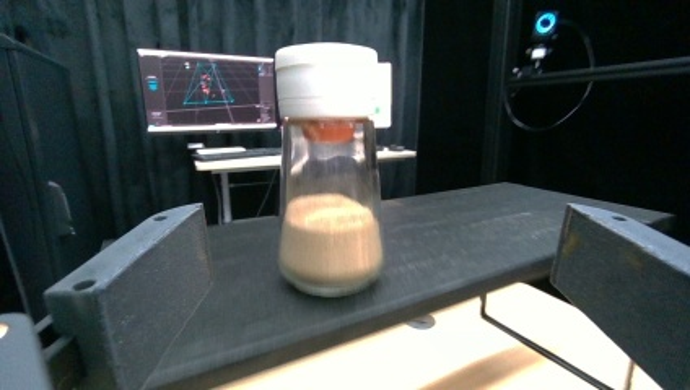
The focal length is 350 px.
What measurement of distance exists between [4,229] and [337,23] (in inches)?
73.50

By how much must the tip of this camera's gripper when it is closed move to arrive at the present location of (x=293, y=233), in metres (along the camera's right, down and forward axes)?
(-0.037, 0.013, 0.074)

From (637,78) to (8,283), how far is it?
1.965 meters

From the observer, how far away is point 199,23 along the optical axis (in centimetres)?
183.4

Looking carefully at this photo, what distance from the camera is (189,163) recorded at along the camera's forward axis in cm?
193.1

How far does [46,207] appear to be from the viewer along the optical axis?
3.754 ft

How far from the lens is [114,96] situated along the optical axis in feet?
5.691

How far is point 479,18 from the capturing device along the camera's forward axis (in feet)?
4.515

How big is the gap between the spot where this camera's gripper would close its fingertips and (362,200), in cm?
7.5

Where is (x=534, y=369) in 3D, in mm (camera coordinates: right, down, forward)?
(232, 214, 430)

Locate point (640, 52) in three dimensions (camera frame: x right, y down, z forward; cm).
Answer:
(88.8, -43.1, 105.6)

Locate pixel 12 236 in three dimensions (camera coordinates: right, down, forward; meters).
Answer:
(-0.967, 0.119, 1.019)

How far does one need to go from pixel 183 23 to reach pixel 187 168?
748mm

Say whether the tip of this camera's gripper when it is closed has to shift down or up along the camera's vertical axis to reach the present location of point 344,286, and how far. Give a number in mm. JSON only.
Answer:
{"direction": "down", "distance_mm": 40}

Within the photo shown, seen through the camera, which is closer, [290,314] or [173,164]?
[290,314]

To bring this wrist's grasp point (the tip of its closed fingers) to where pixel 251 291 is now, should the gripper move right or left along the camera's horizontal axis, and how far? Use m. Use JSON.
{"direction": "left", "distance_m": 0.062}

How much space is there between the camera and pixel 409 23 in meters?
2.209

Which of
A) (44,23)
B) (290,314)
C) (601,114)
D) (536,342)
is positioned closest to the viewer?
(290,314)

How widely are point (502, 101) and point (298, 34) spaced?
1.247 metres

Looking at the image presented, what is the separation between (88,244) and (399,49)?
2.003 metres

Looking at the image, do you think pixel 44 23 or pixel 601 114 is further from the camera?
pixel 44 23

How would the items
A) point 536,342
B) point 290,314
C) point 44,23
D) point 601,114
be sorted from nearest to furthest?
1. point 290,314
2. point 536,342
3. point 601,114
4. point 44,23

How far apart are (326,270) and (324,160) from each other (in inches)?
2.23

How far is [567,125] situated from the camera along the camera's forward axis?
4.078ft

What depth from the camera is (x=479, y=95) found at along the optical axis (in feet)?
4.720

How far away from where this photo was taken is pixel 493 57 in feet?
4.550

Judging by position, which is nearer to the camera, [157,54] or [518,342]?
[518,342]
